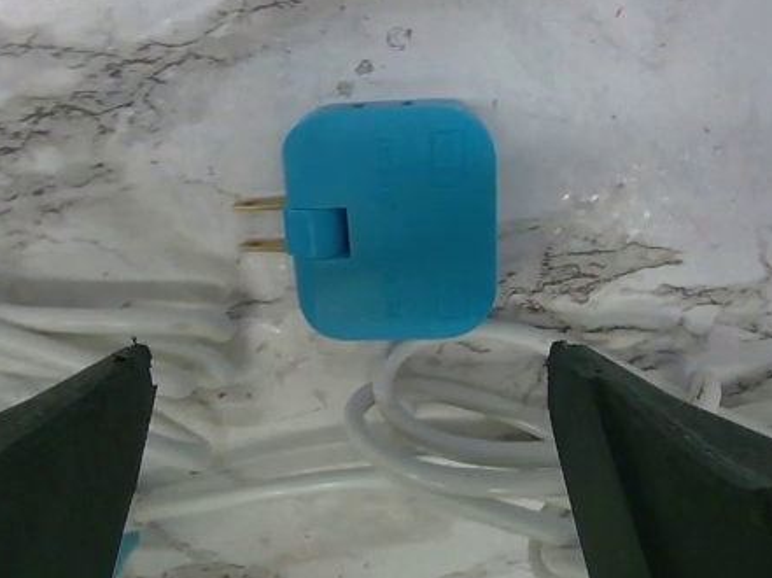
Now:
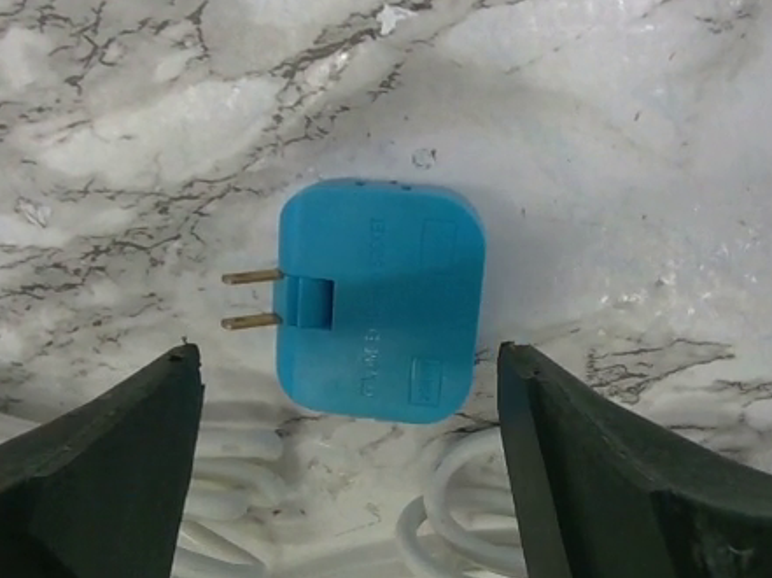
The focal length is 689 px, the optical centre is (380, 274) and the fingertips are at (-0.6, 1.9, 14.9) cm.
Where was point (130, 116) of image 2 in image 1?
out of view
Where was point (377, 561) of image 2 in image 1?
[322, 444]
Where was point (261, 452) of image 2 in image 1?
[211, 333]
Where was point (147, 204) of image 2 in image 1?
[98, 65]
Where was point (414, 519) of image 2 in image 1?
[362, 405]
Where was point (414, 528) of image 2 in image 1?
[361, 413]
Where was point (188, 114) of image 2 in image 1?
out of view
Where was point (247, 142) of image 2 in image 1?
[211, 5]
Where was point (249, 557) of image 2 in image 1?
[194, 436]
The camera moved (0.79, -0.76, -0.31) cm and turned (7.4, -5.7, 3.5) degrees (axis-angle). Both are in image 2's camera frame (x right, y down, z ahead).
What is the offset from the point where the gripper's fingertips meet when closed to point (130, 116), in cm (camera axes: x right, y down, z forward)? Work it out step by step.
In image 1: out of view, so can't triangulate
Estimated depth ≈ 19.8 cm
Right of the camera = (x - centre x) · depth / focal length = (130 - 380) · 19.8 / 689 = -7.2 cm
Down from the camera = (y - centre y) · depth / focal length = (116 - 274) · 19.8 / 689 = -4.5 cm
From the fingertips = (right, down, depth) - fingertips = (-7.2, -4.5, 19.8) - (-0.6, 1.9, 14.9) = (-6.6, -6.4, 4.9) cm
Between the fingers? no
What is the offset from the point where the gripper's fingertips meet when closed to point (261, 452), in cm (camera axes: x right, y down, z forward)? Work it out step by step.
In image 1: (211, 333)
Lens distortion: small
With the camera's turn undone = (211, 333) rotated by (-7.4, 5.7, -3.5) degrees = (286, 430)
Shift in x = 286 - 261 = 25 px
Pixels from centre = 286 - 380 = -94 px
Depth = (focal length · move right - pixels from centre · move ahead) / shift = (689 · 0.79 - (-94) · (-0.31)) / 25 = (544.31 - 29.14) / 25 = 515.17 / 25 = 20.6 cm
Right of the camera = (x - centre x) · depth / focal length = (261 - 380) · 20.6 / 689 = -3.6 cm
Down from the camera = (y - centre y) · depth / focal length = (452 - 274) · 20.6 / 689 = 5.3 cm
From the fingertips = (right, down, depth) - fingertips = (-3.6, 5.3, 20.6) - (-0.6, 1.9, 14.9) = (-3.0, 3.4, 5.7) cm
Between the fingers? no
